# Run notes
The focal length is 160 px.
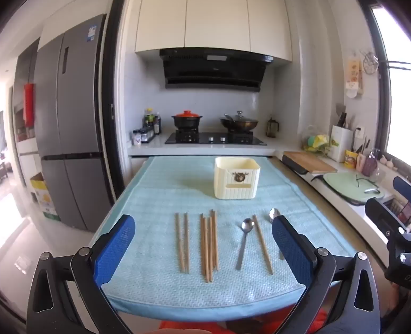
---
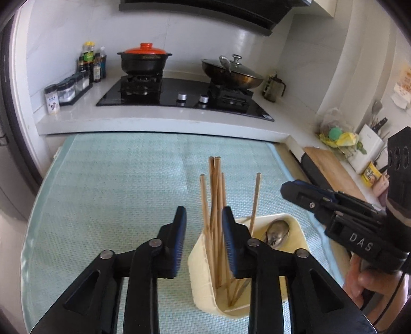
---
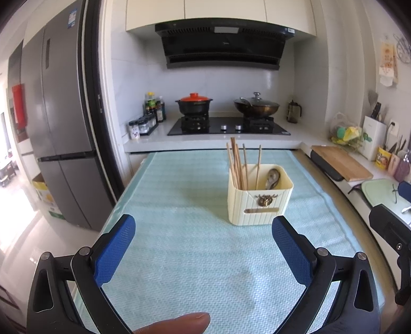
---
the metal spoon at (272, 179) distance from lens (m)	0.466
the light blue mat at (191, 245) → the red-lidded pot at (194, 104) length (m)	0.839
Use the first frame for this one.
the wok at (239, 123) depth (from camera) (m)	1.177
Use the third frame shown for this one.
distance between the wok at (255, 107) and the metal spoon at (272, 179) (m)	0.605
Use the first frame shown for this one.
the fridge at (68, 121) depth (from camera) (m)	0.850
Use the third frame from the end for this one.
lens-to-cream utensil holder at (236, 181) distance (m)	0.575
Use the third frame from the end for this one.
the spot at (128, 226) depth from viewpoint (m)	0.096
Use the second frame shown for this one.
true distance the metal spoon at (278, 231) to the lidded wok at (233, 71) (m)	0.598
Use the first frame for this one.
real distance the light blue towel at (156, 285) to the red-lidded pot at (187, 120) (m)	1.118
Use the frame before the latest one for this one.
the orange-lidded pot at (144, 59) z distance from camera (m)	0.518
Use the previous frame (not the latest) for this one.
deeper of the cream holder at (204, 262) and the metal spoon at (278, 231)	metal spoon
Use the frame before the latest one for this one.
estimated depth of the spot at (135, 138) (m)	0.469
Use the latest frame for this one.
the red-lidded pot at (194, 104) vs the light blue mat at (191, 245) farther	red-lidded pot
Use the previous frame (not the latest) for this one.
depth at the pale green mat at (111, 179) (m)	0.346
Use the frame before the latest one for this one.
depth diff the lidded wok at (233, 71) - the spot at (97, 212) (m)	0.296
